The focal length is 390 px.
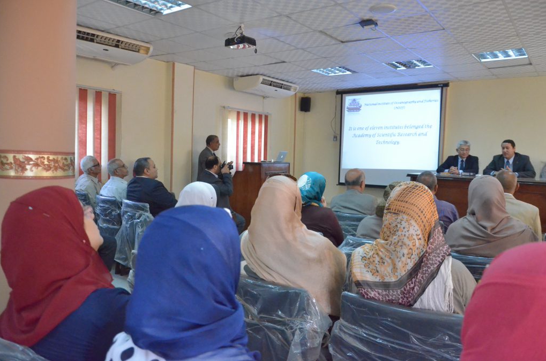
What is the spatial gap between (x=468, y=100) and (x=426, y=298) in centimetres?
671

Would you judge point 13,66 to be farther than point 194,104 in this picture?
No

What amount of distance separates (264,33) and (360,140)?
405cm

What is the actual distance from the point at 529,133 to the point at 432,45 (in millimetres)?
2980

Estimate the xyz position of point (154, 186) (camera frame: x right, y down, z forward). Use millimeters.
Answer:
(-1119, 55, 3712)

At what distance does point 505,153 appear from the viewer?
5639 mm

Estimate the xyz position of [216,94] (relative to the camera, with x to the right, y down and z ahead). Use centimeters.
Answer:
(-102, -155, 716)

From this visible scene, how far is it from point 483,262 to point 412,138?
5845 mm

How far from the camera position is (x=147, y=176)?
3.88 meters

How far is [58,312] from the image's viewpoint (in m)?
1.06

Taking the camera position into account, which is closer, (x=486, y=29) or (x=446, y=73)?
(x=486, y=29)

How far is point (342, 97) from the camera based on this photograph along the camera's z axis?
331 inches

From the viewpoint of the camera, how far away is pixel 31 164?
2390mm

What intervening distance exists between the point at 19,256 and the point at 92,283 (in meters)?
0.21

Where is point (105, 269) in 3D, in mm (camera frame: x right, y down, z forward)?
(-574, 304, 1351)

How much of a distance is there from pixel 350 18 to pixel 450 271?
3.41 meters

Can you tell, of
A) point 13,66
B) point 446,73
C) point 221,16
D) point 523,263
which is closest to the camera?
point 523,263

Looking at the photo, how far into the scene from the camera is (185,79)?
6512 mm

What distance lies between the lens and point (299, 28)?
456 centimetres

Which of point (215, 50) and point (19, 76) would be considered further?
point (215, 50)

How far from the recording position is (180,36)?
4.97 m

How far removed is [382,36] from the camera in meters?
4.77

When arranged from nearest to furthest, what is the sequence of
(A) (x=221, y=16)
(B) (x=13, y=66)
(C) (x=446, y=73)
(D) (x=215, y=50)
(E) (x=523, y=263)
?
(E) (x=523, y=263) → (B) (x=13, y=66) → (A) (x=221, y=16) → (D) (x=215, y=50) → (C) (x=446, y=73)
